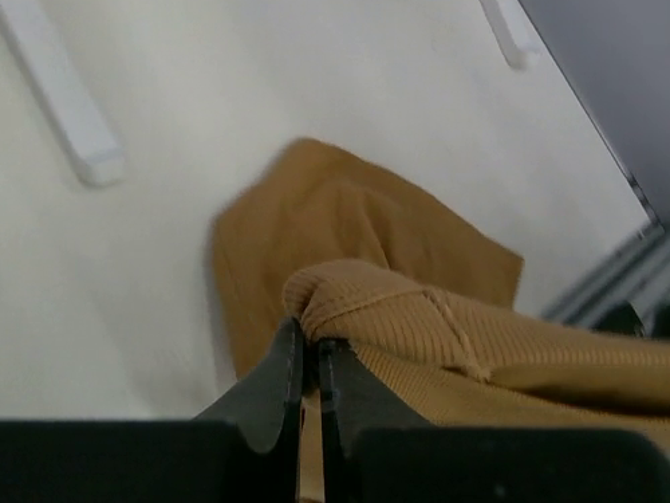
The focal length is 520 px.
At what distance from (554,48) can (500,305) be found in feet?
1.34

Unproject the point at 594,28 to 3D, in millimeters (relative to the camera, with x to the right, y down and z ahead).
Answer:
(334, -286, 680)

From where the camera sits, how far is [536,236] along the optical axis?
555mm

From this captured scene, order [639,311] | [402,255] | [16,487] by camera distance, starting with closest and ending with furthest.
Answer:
[16,487] < [402,255] < [639,311]

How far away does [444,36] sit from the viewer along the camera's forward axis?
0.58m

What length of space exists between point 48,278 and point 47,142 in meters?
0.10

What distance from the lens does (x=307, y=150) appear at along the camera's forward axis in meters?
0.44

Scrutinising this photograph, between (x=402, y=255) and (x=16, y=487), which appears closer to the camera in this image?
(x=16, y=487)

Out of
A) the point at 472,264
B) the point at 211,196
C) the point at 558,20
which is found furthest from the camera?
the point at 558,20

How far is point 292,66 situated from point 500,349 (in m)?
0.40

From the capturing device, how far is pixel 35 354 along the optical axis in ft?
1.06

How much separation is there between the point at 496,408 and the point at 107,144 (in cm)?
32.1

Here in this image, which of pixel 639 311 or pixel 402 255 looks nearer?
pixel 402 255

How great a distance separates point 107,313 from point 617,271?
537mm

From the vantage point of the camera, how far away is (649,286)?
1.999 feet

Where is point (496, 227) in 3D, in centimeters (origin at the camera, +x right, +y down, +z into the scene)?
(16.3, -2.4, 53.3)

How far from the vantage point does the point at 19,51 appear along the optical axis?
361 mm

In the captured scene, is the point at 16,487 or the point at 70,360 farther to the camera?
the point at 70,360

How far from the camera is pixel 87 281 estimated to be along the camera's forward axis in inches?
13.79

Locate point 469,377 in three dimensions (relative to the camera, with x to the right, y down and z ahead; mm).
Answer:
(37, 34, 142)

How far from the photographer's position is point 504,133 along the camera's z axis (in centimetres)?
57.9

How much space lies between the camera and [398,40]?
54.7 centimetres

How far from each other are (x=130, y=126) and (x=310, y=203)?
150mm
